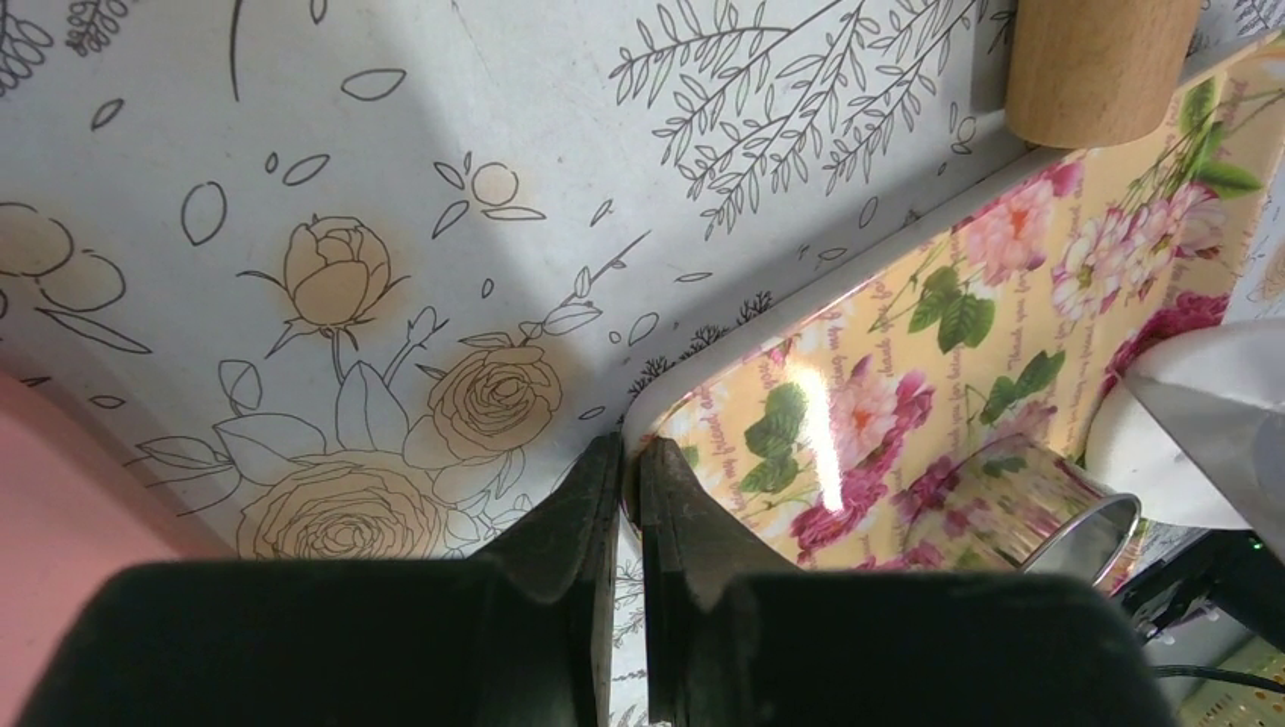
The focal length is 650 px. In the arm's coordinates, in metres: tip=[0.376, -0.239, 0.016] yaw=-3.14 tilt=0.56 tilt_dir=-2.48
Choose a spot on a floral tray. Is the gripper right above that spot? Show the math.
Floral tray: at (956, 344)
Where the gripper would land: (630, 445)
Gap right in the picture ≈ 0.101 m
Gap up in the picture ≈ 0.004 m
Picture right, in the arm's axes = (cos(yaw), sin(yaw)) = (cos(-3.14), sin(-3.14)) = (-1.000, -0.002)
Picture up, in the arm's axes = (-sin(yaw), cos(yaw)) = (0.002, -1.000)
Move = gap right * picture right + gap up * picture up = 0.101 * (-1.000, -0.002) + 0.004 * (0.002, -1.000) = (-0.101, -0.004) m
New position = tip + move = (0.376, -0.239) + (-0.101, -0.004) = (0.275, -0.243) m
Length of the move = sqrt((-0.101)^2 + (-0.004)^2) = 0.101 m
Lined up (within 0.02 m)? 0.101 >= 0.02, so no
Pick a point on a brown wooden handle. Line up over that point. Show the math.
Brown wooden handle: at (1099, 49)
Where the gripper would land: (630, 445)
Gap right in the picture ≈ 0.087 m
Gap up in the picture ≈ 0.082 m
Picture right, in the arm's axes = (cos(yaw), sin(yaw)) = (cos(-3.14), sin(-3.14)) = (-1.000, -0.002)
Picture up, in the arm's axes = (-sin(yaw), cos(yaw)) = (0.002, -1.000)
Move = gap right * picture right + gap up * picture up = 0.087 * (-1.000, -0.002) + 0.082 * (0.002, -1.000) = (-0.087, -0.082) m
New position = tip + move = (0.376, -0.239) + (-0.087, -0.082) = (0.289, -0.321) m
Length of the move = sqrt((-0.087)^2 + (-0.082)^2) = 0.120 m
Lined up before moving (within 0.02 m)? 0.120 >= 0.02, so no
